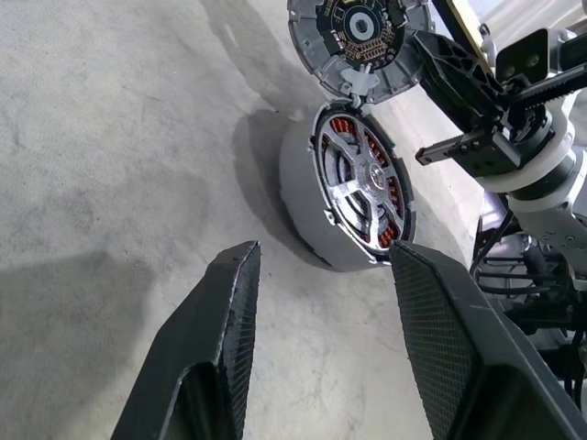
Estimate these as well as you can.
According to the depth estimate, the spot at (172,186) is 14 cm from the camera.
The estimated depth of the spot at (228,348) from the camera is 7 cm.
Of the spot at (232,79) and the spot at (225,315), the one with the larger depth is the spot at (232,79).
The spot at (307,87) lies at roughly 26 cm from the camera.
